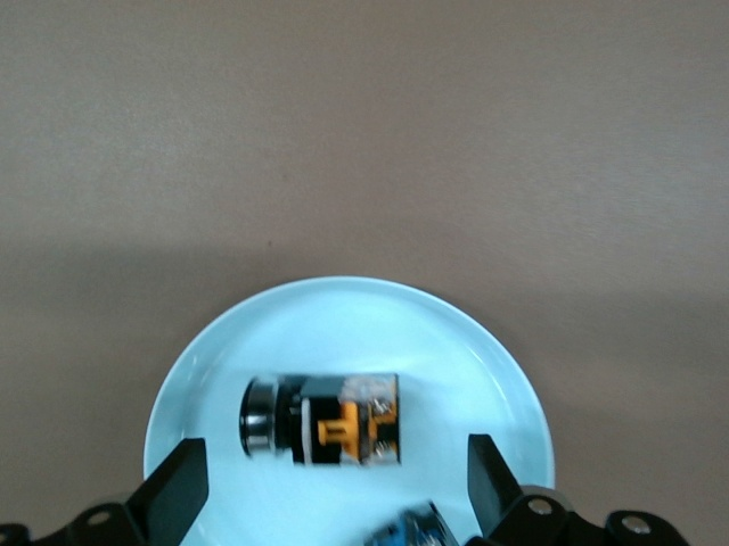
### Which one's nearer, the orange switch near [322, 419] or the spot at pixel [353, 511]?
Pretty sure it's the orange switch near [322, 419].

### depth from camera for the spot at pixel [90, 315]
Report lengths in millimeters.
It's about 218 millimeters away.

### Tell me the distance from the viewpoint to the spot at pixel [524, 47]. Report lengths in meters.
Around 0.198 meters.

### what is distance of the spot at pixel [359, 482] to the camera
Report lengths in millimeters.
217 millimeters from the camera.

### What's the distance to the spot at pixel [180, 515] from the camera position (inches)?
That's 5.1 inches.

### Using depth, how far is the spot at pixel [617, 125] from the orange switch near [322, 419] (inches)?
roughly 7.3 inches

